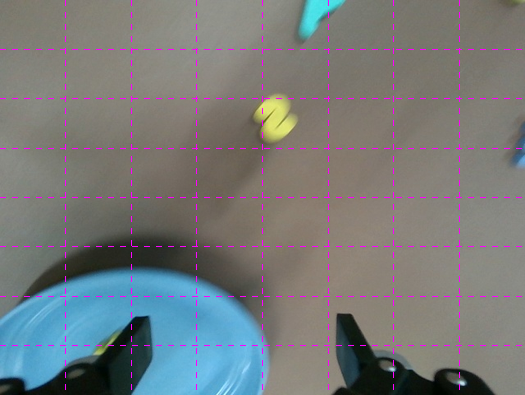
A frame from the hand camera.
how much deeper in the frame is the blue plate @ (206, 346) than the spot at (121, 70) 7.3 centimeters
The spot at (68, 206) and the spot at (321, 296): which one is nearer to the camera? the spot at (68, 206)
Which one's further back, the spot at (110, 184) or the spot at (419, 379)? the spot at (110, 184)
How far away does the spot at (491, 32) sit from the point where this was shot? 21.8 centimeters
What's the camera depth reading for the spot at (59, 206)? 19.4 centimeters
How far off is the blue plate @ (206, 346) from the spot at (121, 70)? 20.4 centimeters
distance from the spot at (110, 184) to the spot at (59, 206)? 3.3 centimeters
